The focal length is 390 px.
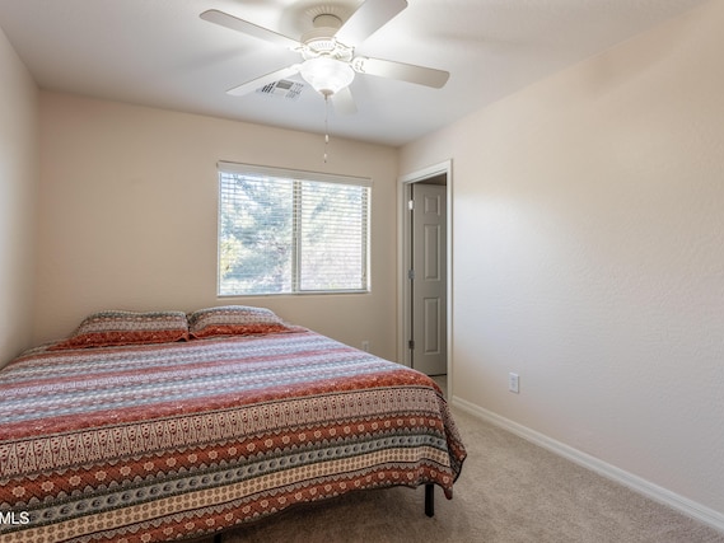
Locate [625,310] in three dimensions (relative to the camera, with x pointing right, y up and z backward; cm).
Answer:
(143, -21, -220)

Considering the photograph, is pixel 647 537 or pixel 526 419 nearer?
pixel 647 537

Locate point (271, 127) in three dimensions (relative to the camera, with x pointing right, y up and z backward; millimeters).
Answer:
(-805, 1276, -3447)

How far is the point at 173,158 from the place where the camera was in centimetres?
307

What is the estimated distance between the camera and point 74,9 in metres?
1.84

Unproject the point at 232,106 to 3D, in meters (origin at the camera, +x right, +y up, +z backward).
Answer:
(-1.00, 1.27, -2.97)

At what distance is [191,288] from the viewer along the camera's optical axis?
313cm

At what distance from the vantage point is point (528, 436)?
2.72m

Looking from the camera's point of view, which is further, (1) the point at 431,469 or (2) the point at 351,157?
(2) the point at 351,157

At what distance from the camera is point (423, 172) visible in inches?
147

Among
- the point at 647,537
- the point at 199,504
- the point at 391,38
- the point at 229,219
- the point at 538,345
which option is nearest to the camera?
the point at 199,504

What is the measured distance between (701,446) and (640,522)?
1.47 ft

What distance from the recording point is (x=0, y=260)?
204cm

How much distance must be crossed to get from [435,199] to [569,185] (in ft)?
6.20

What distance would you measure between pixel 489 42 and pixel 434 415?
197 cm

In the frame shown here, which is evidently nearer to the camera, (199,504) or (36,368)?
(199,504)

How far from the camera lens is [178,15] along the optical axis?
1.89m

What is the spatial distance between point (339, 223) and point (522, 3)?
233 cm

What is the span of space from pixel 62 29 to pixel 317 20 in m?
1.36

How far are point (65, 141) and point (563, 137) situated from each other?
3.41 meters

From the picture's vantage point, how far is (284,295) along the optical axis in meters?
3.51

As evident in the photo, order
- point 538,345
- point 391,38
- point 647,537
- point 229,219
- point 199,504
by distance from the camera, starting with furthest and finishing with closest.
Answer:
point 229,219, point 538,345, point 391,38, point 647,537, point 199,504

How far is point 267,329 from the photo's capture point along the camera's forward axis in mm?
2897
